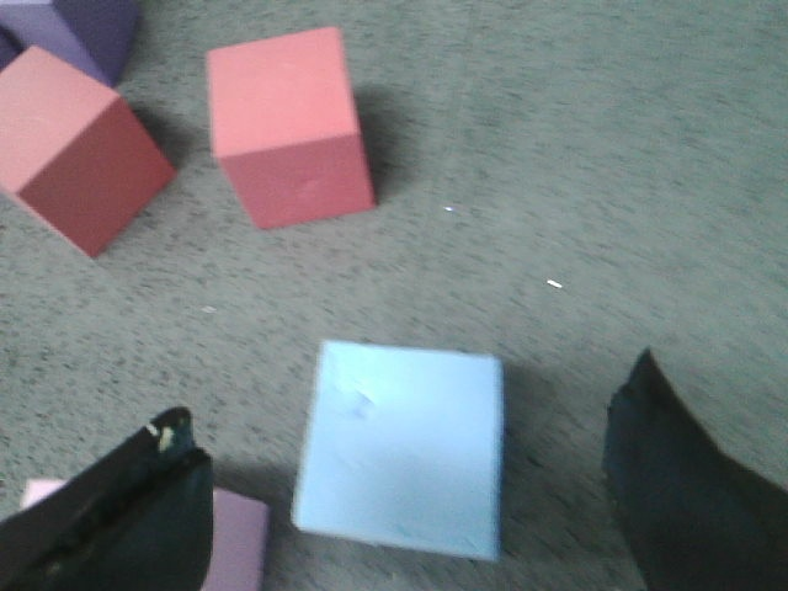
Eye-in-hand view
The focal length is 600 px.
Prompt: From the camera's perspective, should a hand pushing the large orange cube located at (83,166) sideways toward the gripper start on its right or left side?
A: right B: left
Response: B

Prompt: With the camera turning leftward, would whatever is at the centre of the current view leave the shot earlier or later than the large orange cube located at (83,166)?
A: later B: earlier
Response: B

